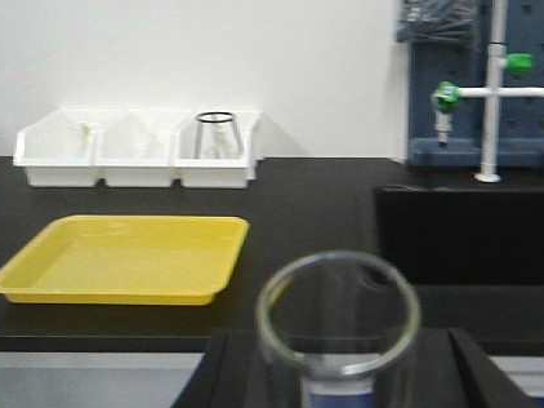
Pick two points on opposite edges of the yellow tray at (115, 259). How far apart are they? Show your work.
Real span ≈ 33.4 cm
Endpoints: (12, 258), (235, 261)
Apparent span = √((235 − 12)² + (261 − 258)²) = 223 px
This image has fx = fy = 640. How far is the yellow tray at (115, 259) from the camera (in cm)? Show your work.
Depth = focal length × real span / apparent span = 640 × 33.4 / 223 = 95.9 cm
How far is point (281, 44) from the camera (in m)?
1.418
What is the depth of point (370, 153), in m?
1.510
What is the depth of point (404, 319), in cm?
10.1
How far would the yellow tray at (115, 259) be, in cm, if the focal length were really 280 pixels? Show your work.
Depth = focal length × real span / apparent span = 280 × 33.4 / 223 = 41.9 cm
